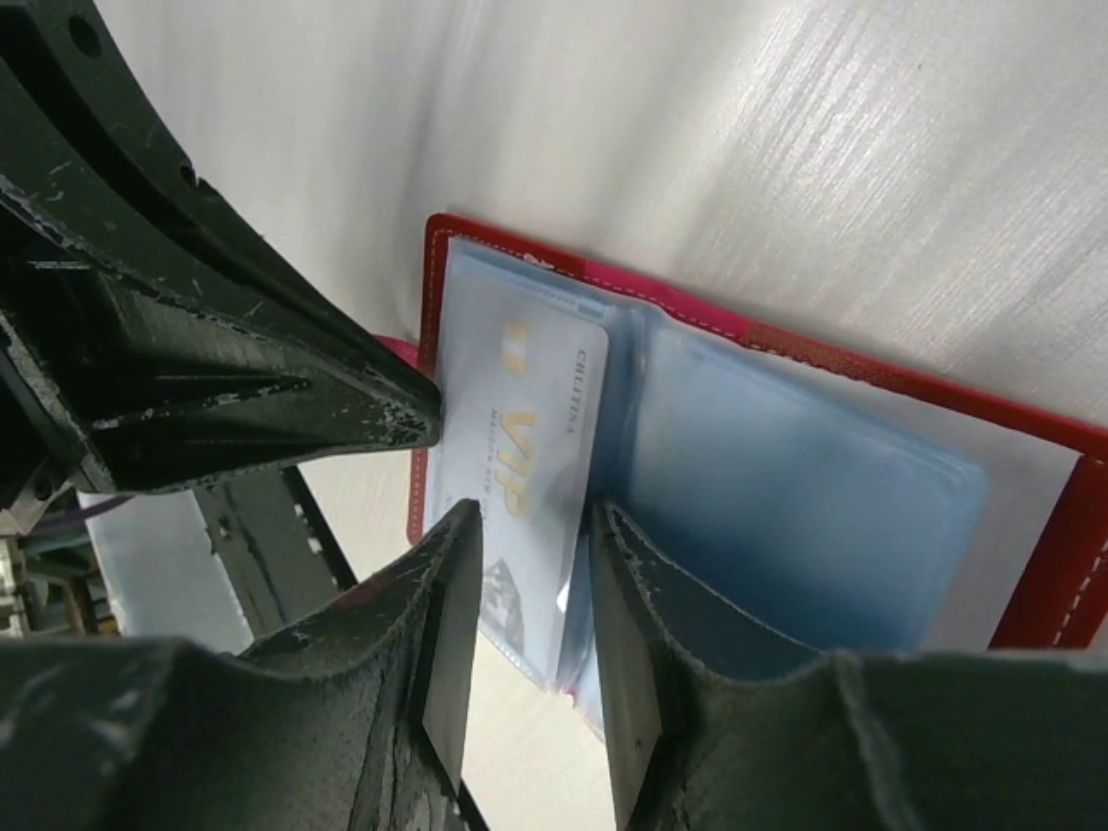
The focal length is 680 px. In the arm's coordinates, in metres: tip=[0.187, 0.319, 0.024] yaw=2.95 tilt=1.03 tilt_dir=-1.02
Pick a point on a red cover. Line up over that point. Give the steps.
Red cover: pixel (1060, 598)
Where the gripper would land: (551, 509)
Error right in the image ≈ 0.092 m
Error up in the image ≈ 0.008 m, ignoring height (the point only appears below the landing spot because of the viewpoint)
Image right, in the arm's axes = (cos(yaw), sin(yaw)) = (cos(2.95), sin(2.95)) = (-0.982, 0.190)
Image up, in the arm's axes = (-sin(yaw), cos(yaw)) = (-0.190, -0.982)
Move = error right × image right + error up × image up = 0.092 × (-0.982, 0.190) + 0.008 × (-0.190, -0.982) = (-0.092, 0.010) m
Target = tip + move = (0.187, 0.319) + (-0.092, 0.010) = (0.095, 0.329) m
Distance to move = √((-0.092)² + 0.010²) = 0.093 m
Lined up already (within 0.02 m)? 0.093 ≥ 0.02, so no
